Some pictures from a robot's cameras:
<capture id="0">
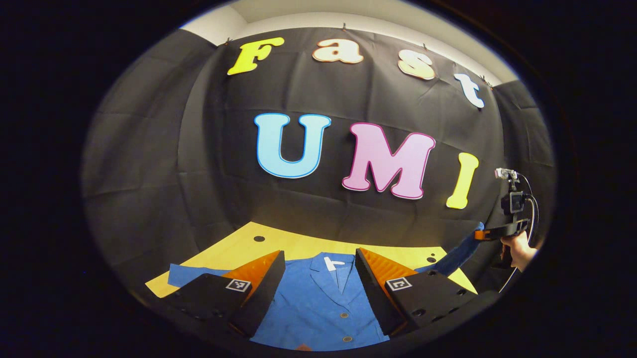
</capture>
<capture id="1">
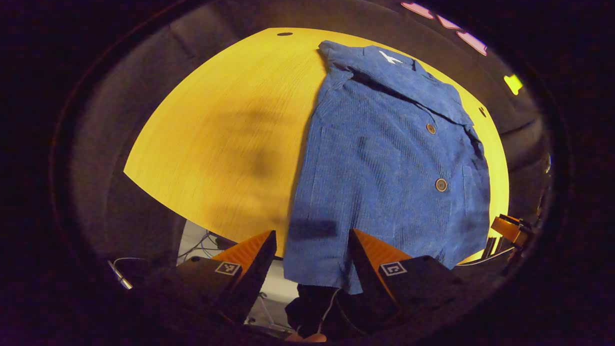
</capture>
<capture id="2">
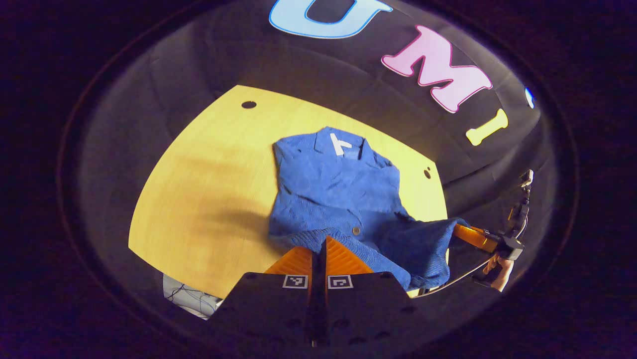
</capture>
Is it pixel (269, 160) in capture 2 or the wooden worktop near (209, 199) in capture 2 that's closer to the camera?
the wooden worktop near (209, 199) in capture 2

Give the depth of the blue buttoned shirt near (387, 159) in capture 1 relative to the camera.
about 7.4 in

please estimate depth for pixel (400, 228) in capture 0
about 25.9 in

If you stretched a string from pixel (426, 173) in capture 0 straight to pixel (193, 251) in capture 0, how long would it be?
about 49.7 in

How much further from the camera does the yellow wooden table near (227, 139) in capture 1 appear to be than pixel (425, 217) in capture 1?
about 1.7 in

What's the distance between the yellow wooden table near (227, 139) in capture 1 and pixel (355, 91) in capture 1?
about 8.4 in

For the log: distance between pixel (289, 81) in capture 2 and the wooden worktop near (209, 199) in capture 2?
about 18.9 in

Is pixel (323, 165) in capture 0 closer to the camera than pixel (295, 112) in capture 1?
no

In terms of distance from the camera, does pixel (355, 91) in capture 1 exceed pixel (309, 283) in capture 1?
yes

